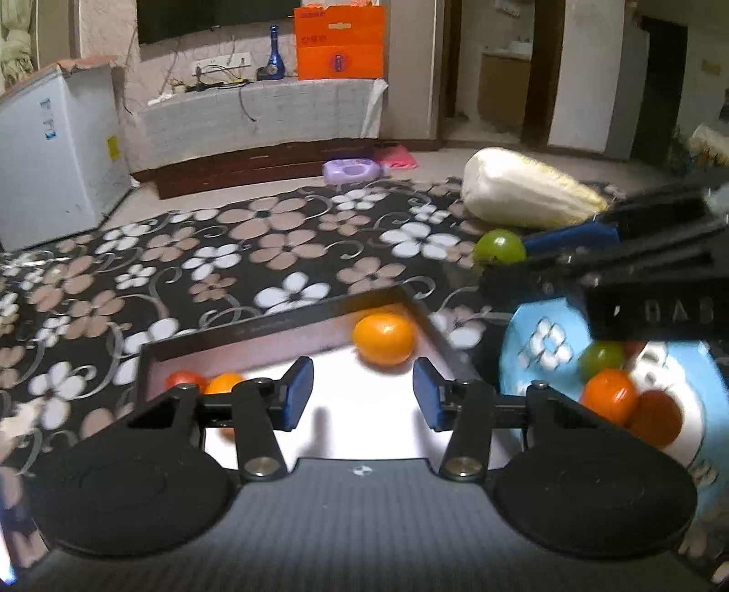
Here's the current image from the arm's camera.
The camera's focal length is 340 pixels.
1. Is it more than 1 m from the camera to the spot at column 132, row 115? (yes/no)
Yes.
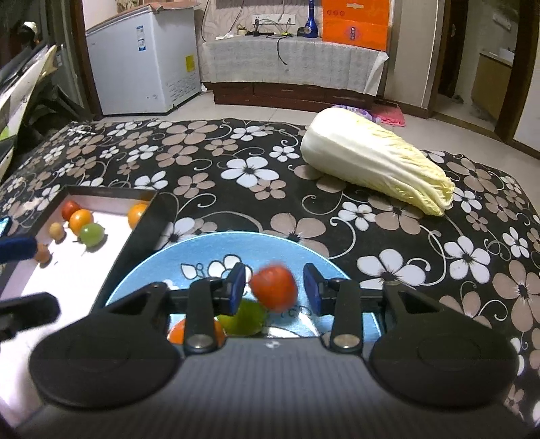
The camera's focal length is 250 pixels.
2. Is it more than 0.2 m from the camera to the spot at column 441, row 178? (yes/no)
Yes.
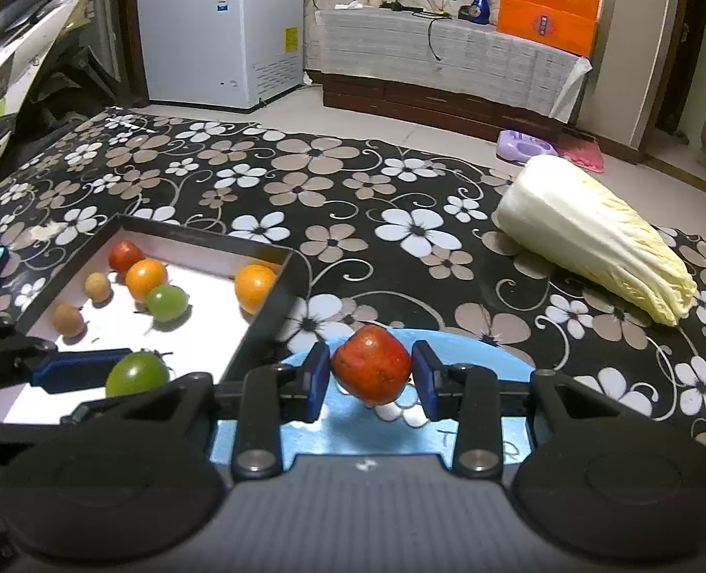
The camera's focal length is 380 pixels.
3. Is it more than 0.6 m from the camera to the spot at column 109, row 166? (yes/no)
No.
